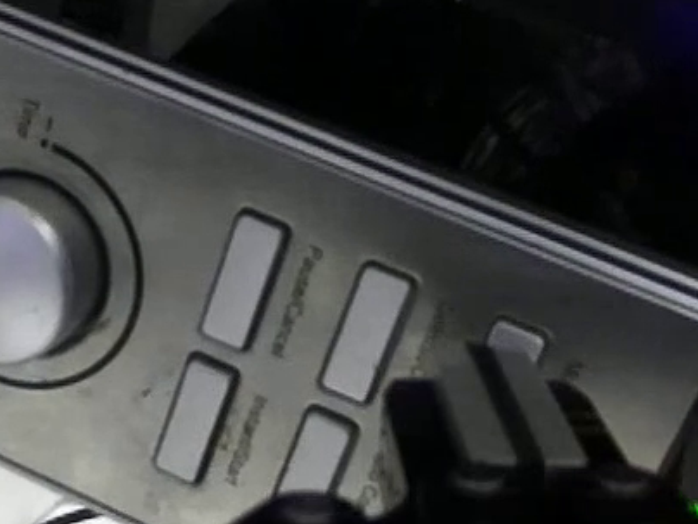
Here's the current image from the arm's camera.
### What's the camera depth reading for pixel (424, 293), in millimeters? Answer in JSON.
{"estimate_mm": 198}

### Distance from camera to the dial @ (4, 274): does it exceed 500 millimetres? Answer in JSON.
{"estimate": false}

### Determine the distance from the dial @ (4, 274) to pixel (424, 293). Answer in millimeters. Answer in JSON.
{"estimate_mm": 69}

